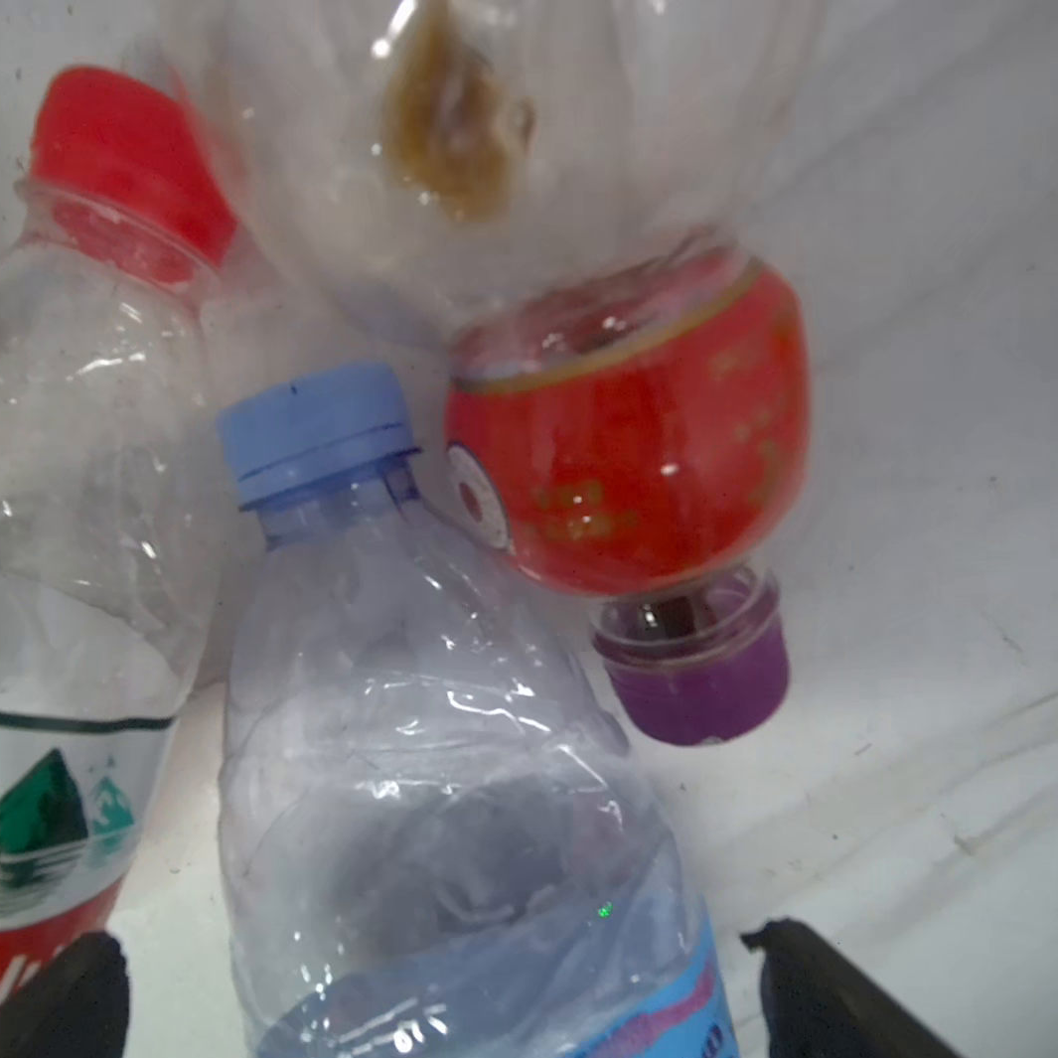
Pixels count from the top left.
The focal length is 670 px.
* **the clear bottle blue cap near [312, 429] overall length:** 1 inch
